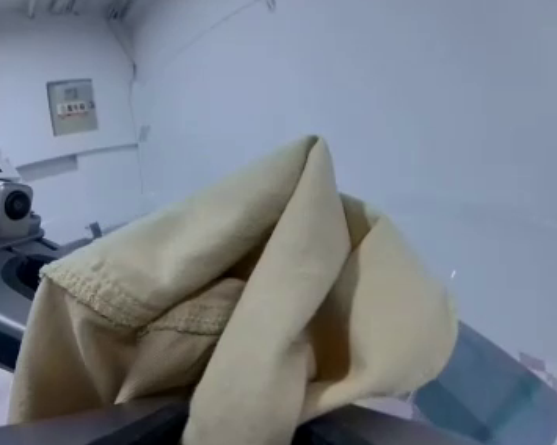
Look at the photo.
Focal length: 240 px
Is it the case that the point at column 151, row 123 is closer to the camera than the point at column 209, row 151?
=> no
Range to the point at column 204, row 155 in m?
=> around 1.87 m
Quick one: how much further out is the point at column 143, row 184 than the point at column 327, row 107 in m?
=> around 1.14 m
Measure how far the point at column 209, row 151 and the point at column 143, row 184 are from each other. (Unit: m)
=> around 1.14 m
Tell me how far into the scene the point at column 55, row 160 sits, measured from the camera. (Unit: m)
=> around 1.65 m
